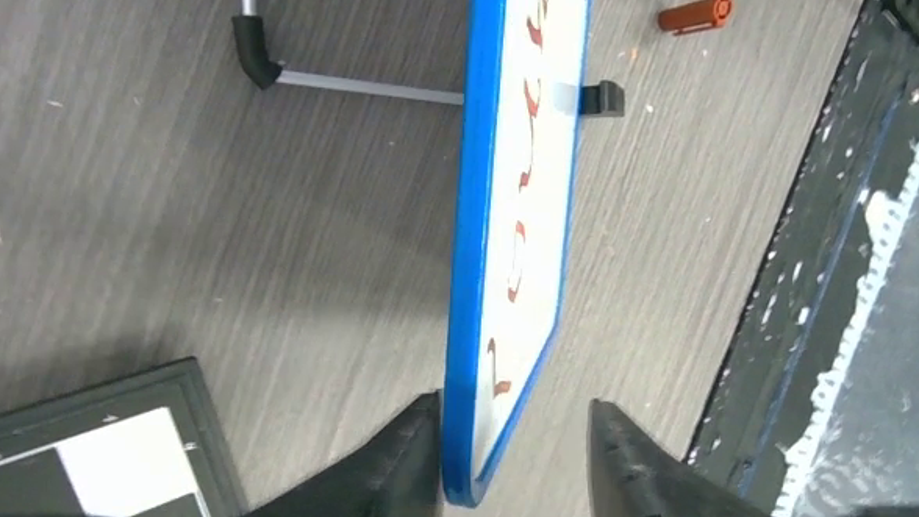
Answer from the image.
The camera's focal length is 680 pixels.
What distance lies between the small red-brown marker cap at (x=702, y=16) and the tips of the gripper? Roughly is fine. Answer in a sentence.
I estimate 0.26 m.
